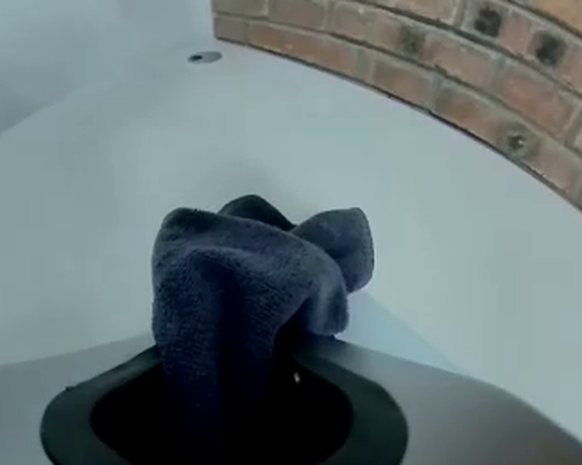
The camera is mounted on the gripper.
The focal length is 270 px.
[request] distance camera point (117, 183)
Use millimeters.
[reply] 234 mm
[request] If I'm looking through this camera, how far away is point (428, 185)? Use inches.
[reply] 11.1 in
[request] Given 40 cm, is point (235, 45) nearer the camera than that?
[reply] no
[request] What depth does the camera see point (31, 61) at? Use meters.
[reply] 0.256 m
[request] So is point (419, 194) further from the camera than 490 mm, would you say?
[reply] no
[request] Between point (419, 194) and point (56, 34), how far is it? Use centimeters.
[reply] 57.9 cm
